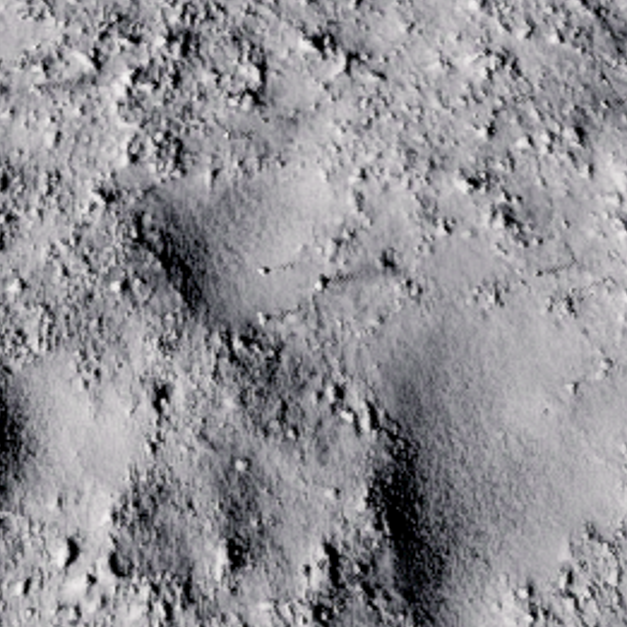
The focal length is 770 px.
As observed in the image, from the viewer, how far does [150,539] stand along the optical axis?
12.6ft

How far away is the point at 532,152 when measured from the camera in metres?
4.03

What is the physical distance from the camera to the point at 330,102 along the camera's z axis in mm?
4326

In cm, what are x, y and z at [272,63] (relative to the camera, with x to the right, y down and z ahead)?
(-24, -148, 447)

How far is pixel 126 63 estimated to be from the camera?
465 centimetres

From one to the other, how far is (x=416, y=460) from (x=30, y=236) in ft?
7.63

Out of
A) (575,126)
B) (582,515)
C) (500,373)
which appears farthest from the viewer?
(575,126)

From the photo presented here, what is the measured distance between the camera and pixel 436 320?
3.87 m

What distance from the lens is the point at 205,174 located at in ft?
14.2

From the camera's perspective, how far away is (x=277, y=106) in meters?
4.38

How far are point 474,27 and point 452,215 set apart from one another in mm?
1242

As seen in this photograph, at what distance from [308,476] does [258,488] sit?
0.74 ft

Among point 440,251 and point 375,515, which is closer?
point 375,515

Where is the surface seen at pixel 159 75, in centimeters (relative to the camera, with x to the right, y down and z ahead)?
(-88, -141, 458)

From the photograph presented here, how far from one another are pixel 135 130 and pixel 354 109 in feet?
4.02

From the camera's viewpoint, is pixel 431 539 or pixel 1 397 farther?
pixel 1 397

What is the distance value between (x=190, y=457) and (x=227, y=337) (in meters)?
0.56

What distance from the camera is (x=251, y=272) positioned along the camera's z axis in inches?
162

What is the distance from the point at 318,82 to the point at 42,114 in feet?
5.14

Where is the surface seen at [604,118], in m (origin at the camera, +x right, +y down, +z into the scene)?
(1.63, -1.08, 4.01)

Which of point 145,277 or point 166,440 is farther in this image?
point 145,277

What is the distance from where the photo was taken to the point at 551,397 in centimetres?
368

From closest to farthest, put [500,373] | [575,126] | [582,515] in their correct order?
[582,515]
[500,373]
[575,126]
